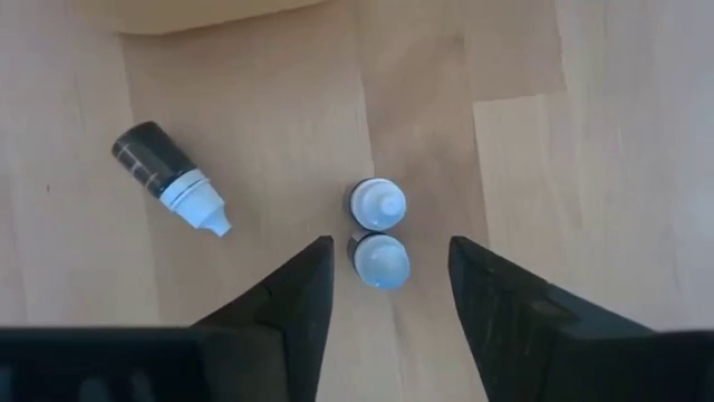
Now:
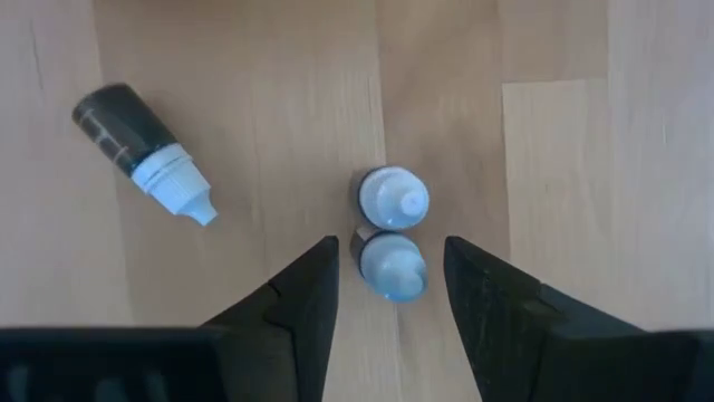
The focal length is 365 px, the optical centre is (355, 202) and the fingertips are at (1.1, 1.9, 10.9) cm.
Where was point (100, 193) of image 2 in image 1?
[133, 213]
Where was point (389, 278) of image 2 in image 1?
[377, 270]
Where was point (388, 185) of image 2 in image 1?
[371, 193]
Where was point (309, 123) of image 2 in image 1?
[306, 146]
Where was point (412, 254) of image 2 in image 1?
[395, 248]
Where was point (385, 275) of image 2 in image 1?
[374, 268]
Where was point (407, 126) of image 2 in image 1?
[391, 144]
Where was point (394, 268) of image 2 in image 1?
[380, 261]
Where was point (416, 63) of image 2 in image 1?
[396, 90]
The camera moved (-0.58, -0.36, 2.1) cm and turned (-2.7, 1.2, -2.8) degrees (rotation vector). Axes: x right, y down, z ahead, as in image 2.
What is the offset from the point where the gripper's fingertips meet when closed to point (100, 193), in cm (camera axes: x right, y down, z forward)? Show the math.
Match in image 1: (133, 213)
Lens distortion: small
With the camera's turn undone = (133, 213) rotated by (2.7, -1.2, 2.8) degrees = (122, 185)
Parallax in x = 122 − 100 = 22 px
Pixels from centre = 122 − 355 = -233 px
Depth = (focal length × move right − pixels from centre × move ahead) ÷ parallax = (365 × (-0.58) − (-233) × 2.1) ÷ 22 = (-211.7 − (-489.3)) ÷ 22 = 277.6 ÷ 22 = 12.6 cm
Right of the camera = (x − centre x) × depth ÷ focal length = (100 − 355) × 12.6 ÷ 365 = -8.8 cm
Down from the camera = (y − centre y) × depth ÷ focal length = (193 − 202) × 12.6 ÷ 365 = -0.3 cm
From the fingertips = (right, down, depth) − fingertips = (-8.8, -0.3, 12.6) − (1.1, 1.9, 10.9) = (-9.9, -2.2, 1.7) cm
Is that point where the fingertips would close? no
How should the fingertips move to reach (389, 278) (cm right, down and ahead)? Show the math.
Match in image 1: (377, 270)
Lens distortion: small
With the camera's turn undone = (377, 270) rotated by (2.7, -1.2, 2.8) degrees = (366, 253)
Parallax in y = 253 − 278 = -25 px
Pixels from centre = 253 − 202 = 51 px
Depth = (focal length × move down − pixels from centre × move ahead) ÷ parallax = (365 × (-0.36) − 51 × 2.1) ÷ (-25) = (-131.4 − 107.1) ÷ (-25) = -238.5 ÷ (-25) = 9.5 cm
Right of the camera = (x − centre x) × depth ÷ focal length = (389 − 355) × 9.5 ÷ 365 = 0.9 cm
Down from the camera = (y − centre y) × depth ÷ focal length = (278 − 202) × 9.5 ÷ 365 = 2.0 cm
From the fingertips = (right, down, depth) − fingertips = (0.9, 2.0, 9.5) − (1.1, 1.9, 10.9) = (-0.2, 0.1, -1.4) cm
Is that point where the fingertips would close? yes
